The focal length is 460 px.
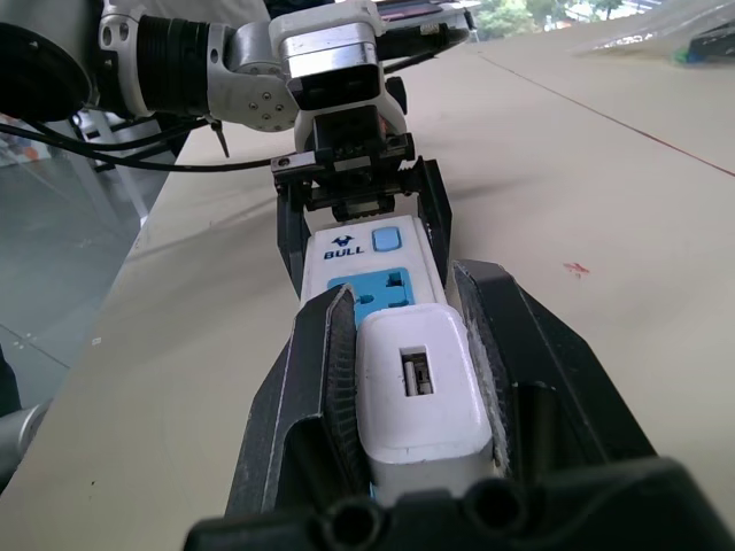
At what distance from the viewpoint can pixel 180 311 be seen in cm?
25.9

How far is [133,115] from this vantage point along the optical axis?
28.2 centimetres

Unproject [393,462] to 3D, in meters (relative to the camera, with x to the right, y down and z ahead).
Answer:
(0.005, 0.031, 0.074)

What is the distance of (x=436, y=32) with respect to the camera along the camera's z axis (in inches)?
7.60

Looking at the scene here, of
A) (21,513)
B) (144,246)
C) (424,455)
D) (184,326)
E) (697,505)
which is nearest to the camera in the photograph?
(697,505)

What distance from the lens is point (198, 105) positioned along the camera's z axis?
0.280m

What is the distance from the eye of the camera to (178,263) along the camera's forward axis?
0.304 meters

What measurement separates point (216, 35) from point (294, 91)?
0.346 ft

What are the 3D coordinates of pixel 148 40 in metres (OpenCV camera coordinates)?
(-0.121, -0.134, 0.257)

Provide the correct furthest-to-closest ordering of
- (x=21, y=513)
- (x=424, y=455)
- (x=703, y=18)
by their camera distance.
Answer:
(x=703, y=18) > (x=21, y=513) > (x=424, y=455)

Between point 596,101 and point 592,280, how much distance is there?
11.18 inches

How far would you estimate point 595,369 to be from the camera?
0.065 m

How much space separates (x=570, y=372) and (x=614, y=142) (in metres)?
0.338

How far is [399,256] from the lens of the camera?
194 mm

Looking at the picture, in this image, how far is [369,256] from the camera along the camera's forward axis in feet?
0.646

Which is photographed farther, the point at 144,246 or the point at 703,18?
the point at 703,18

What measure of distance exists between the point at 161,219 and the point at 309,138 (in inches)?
7.42

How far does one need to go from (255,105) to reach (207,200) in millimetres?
123

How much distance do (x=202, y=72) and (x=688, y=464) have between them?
29.0cm

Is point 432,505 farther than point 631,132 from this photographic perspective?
No

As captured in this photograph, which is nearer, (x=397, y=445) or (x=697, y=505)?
(x=697, y=505)

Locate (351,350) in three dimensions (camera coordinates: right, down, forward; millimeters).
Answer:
(-2, 15, 89)

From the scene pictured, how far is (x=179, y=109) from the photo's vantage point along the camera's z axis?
28.3 centimetres
